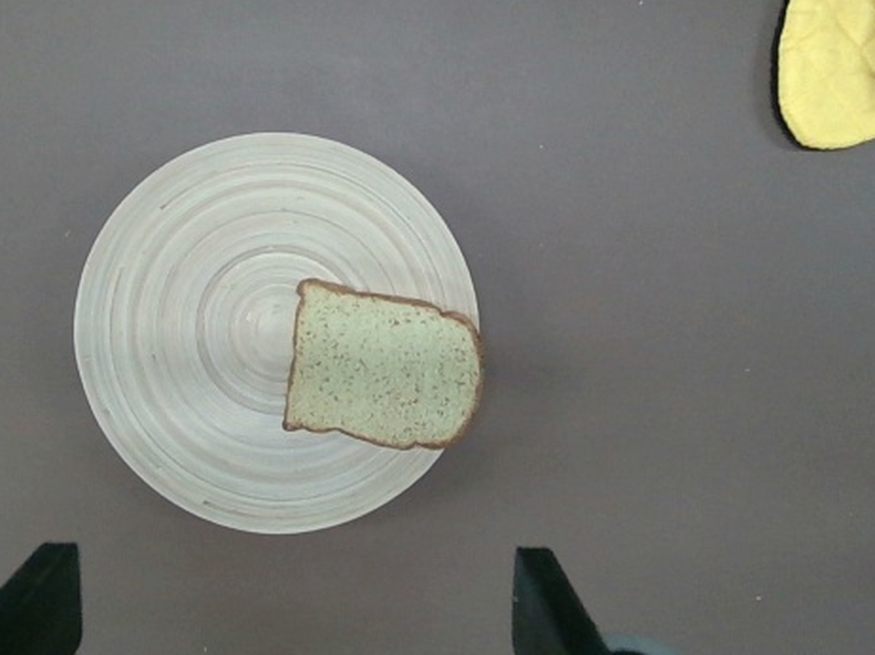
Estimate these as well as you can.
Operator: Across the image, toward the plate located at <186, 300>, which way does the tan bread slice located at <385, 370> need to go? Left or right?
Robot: left
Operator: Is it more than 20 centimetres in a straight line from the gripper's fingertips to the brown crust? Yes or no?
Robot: yes
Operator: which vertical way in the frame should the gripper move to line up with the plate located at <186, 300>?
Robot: up
